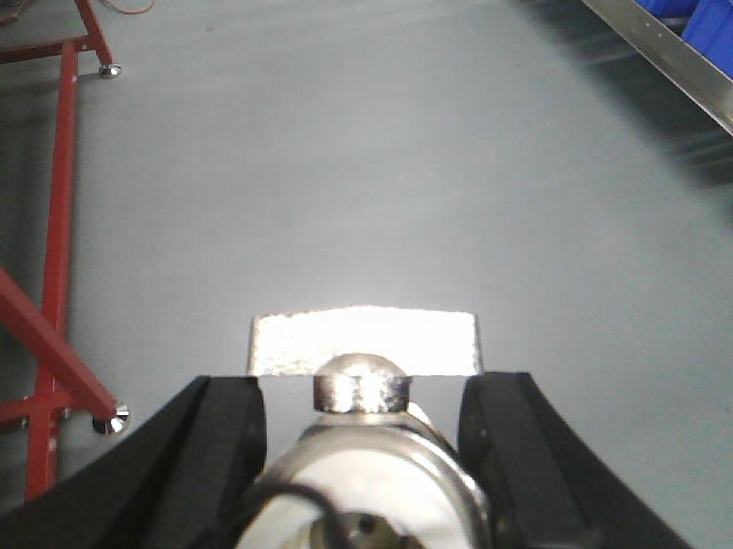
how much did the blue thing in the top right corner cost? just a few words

can't tell from the photo

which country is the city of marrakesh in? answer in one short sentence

marrakesh is in morocco.

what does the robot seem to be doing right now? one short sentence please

its gripper is hovering over a mostly empty grey surface, but the exact task isn't clear.

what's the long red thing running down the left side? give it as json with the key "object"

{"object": "red frame bar"}

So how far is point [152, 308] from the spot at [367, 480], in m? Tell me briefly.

About 1.35 metres apart.

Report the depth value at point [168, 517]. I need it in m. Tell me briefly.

0.10 metres, roughly.

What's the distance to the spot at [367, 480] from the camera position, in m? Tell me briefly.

The spot at [367, 480] sits about 0.12 metres away.

